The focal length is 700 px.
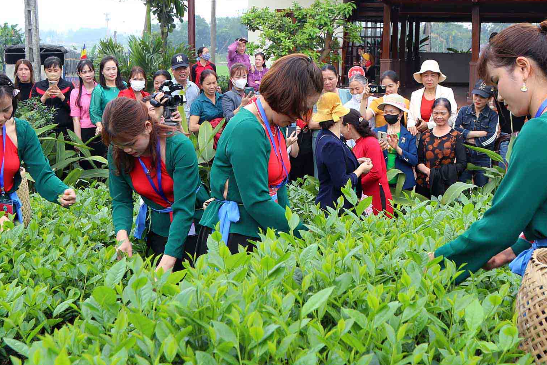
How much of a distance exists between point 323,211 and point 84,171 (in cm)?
389

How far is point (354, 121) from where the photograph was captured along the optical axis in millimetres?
5705

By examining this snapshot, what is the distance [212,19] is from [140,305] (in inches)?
1240

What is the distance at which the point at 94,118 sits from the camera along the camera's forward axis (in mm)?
8222

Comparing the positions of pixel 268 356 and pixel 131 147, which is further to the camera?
pixel 131 147

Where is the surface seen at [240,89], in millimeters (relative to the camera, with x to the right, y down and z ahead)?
(-419, -1192, 8995)

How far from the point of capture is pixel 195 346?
6.33 ft

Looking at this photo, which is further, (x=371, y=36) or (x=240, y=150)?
(x=371, y=36)

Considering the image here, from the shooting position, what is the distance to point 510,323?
1953 millimetres

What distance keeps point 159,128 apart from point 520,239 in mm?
1878

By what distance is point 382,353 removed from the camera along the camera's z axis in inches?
70.7

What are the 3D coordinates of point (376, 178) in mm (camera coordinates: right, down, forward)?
(827, -36, 5625)

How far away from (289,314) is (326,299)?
0.13 metres

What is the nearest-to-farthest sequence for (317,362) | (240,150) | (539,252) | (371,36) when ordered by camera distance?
(317,362), (539,252), (240,150), (371,36)

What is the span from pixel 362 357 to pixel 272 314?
1.16ft

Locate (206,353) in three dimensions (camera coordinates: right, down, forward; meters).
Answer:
(-0.16, 0.41, 1.72)

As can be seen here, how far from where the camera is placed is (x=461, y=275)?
243 centimetres

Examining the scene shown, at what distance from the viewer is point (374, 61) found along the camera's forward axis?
75.3 ft

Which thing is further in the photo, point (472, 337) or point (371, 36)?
point (371, 36)

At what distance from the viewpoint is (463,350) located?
5.93ft

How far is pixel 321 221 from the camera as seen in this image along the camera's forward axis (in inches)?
135

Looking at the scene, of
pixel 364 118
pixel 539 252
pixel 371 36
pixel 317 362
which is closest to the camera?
pixel 317 362

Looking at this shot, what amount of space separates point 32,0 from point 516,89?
1328 centimetres
